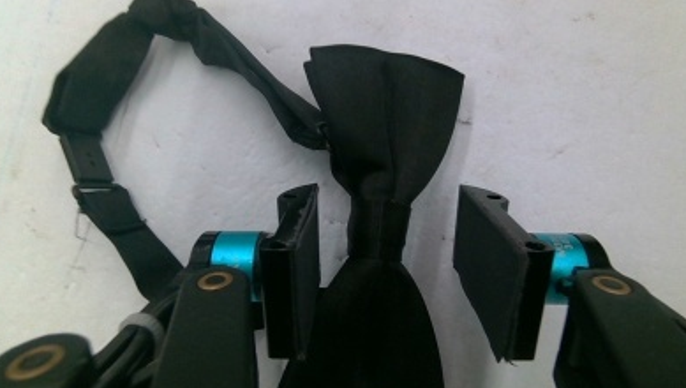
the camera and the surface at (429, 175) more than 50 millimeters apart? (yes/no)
Yes.
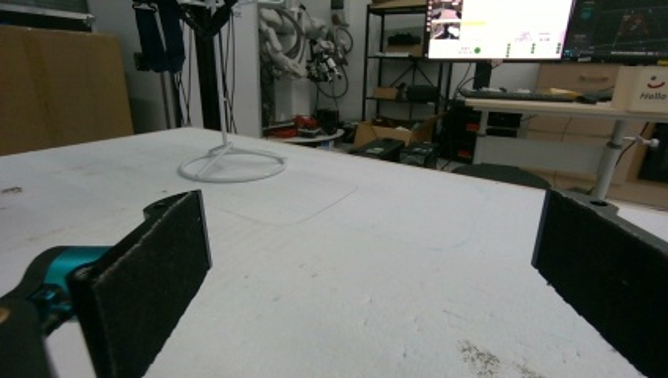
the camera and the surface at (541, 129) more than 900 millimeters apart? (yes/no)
Yes.
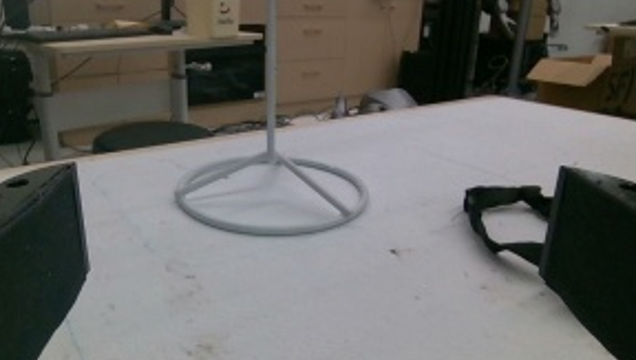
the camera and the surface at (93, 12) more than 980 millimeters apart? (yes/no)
Yes.
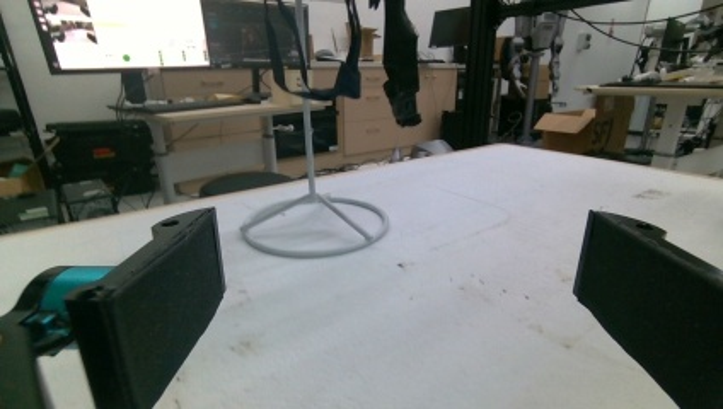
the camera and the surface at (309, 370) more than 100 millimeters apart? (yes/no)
Yes.
